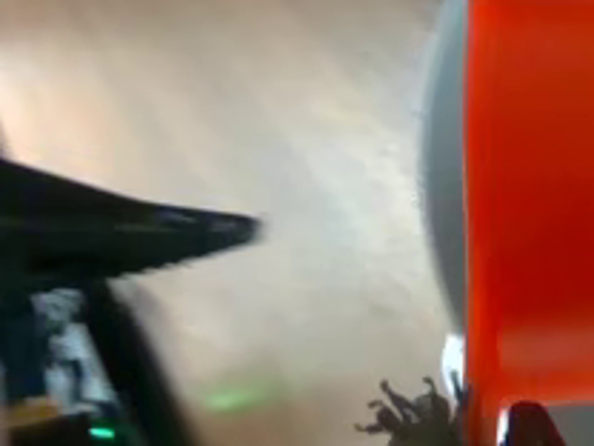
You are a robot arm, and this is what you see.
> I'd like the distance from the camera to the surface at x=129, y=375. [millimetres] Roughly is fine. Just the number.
595
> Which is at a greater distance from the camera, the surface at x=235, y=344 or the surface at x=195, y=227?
surface at x=235, y=344
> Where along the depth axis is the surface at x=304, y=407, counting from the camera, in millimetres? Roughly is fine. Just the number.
449
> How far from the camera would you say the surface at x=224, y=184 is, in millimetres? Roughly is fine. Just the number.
501
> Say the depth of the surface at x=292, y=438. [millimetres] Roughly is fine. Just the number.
460
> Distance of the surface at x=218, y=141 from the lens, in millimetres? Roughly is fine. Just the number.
504
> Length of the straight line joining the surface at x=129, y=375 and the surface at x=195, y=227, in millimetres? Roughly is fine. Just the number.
348
